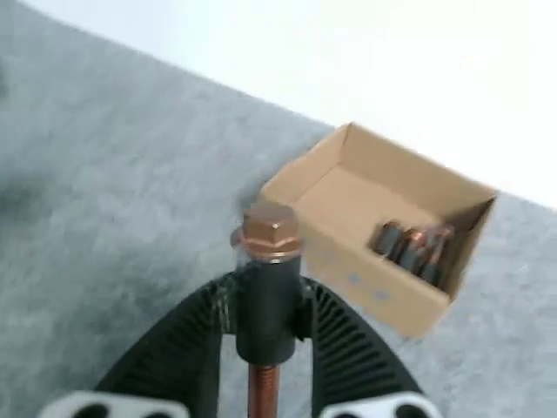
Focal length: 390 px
Which is the more distant of the sleeve at pixel 265,308 and pixel 48,112? Format: JSON -> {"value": "pixel 48,112"}
how far away is the box at pixel 348,266 from the camera in this shot
Give it in inches. Format: JSON -> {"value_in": 10.8}
How far does pixel 407,201 lie from the point of view of this shot, in inches? Format: JSON -> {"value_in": 15.3}
Work out how far pixel 383,344 is from the camera's viewpoint. Give it in inches. Format: JSON -> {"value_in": 3.7}
What is the distance between the camera and pixel 537,296, in inches? Format: JSON -> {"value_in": 12.9}
